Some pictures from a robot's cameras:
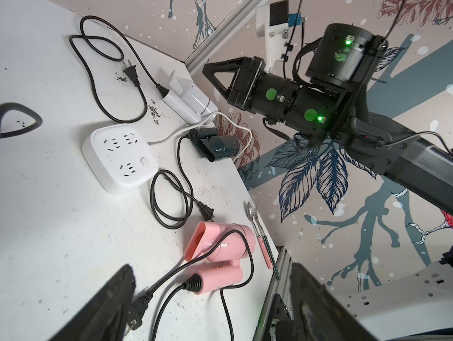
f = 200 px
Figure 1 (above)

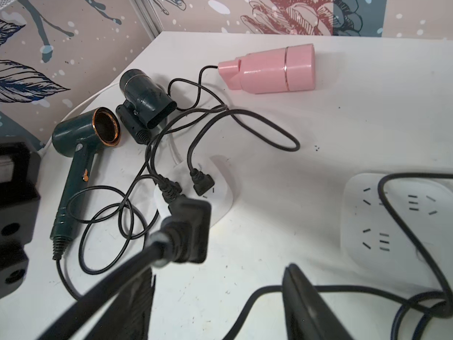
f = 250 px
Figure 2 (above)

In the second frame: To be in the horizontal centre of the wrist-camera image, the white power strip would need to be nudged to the left.
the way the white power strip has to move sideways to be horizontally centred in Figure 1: right.
